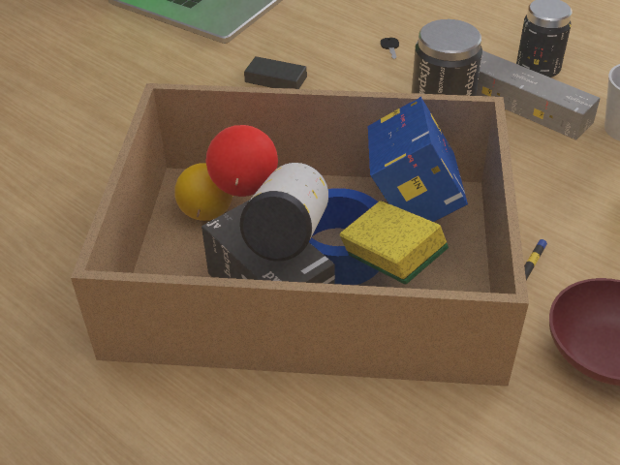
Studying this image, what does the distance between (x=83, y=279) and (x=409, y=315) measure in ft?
0.950

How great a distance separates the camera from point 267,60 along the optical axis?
1.177 m

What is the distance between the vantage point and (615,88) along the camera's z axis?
3.363ft

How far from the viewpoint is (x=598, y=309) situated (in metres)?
0.863

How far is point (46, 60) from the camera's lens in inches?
48.10

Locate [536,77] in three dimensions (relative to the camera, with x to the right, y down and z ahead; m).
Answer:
(0.292, -0.200, 1.102)

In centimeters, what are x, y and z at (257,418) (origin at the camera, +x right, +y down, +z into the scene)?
(-4.9, 17.2, 78.9)

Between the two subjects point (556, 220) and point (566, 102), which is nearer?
point (556, 220)

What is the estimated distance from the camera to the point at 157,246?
946 millimetres

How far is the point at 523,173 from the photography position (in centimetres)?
102.9

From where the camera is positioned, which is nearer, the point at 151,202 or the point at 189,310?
the point at 189,310

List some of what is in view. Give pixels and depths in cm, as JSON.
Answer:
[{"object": "jar", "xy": [447, 58], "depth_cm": 103.4}, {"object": "key", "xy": [390, 46], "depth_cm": 123.0}]

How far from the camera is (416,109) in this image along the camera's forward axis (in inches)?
36.04

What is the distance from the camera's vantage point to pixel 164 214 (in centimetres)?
98.3

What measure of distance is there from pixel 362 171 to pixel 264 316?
30.9 centimetres

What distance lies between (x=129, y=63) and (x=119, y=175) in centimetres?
40.9

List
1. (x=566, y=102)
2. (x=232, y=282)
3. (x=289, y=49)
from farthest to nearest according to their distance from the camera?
(x=289, y=49) > (x=566, y=102) > (x=232, y=282)

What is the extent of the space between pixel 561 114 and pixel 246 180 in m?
0.429
